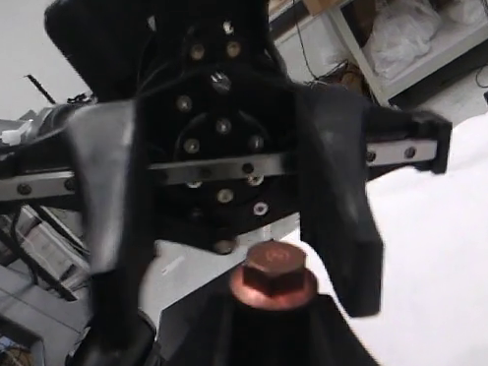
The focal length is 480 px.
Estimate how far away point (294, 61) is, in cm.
267.9
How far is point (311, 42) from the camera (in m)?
2.625
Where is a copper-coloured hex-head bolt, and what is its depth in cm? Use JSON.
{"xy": [274, 280], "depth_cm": 10.2}
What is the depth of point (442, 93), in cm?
246.5
